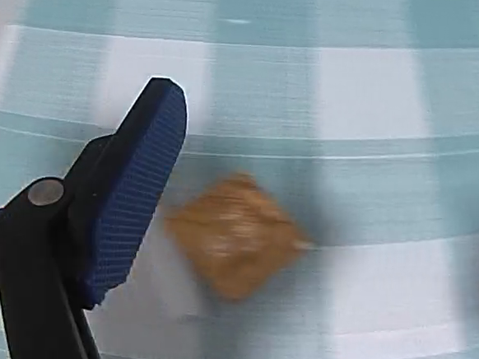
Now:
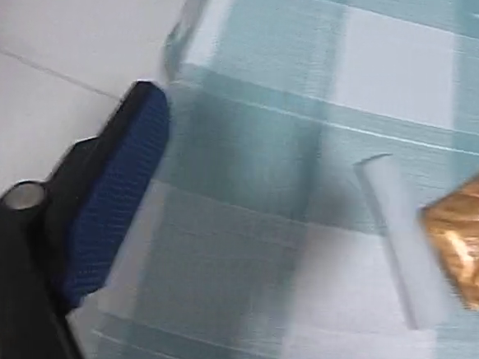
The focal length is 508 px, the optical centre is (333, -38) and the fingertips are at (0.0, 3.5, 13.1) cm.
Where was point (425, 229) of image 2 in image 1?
[170, 231]
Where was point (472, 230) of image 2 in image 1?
[219, 228]
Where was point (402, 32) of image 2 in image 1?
[157, 50]
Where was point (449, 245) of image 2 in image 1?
[196, 244]
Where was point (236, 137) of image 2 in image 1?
[16, 164]
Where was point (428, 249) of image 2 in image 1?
[175, 250]
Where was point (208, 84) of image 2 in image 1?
out of view
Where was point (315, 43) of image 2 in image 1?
[81, 73]
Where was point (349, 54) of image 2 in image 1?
[108, 79]
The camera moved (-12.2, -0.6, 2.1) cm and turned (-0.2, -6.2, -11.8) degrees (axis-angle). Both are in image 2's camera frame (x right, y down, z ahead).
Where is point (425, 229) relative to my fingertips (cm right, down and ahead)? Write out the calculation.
In image 1: (170, 231)
Lens distortion: too large to triangulate
Depth ≈ 20.4 cm
Right of the camera ≈ 4.2 cm
Down from the camera ≈ 12.0 cm
From the fingertips = (right, down, depth) - fingertips = (4.2, 12.0, 20.4) - (0.0, 3.5, 13.1) = (4.2, 8.5, 7.3) cm
If I closed now, would that point be between the fingertips? no
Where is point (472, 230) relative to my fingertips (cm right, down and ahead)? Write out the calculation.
In image 1: (219, 228)
Lens distortion: too large to triangulate
Depth ≈ 20.4 cm
Right of the camera ≈ 6.4 cm
Down from the camera ≈ 12.3 cm
From the fingertips = (right, down, depth) - fingertips = (6.4, 12.3, 20.4) - (0.0, 3.5, 13.1) = (6.4, 8.8, 7.3) cm
If I closed now, would that point be between the fingertips? no
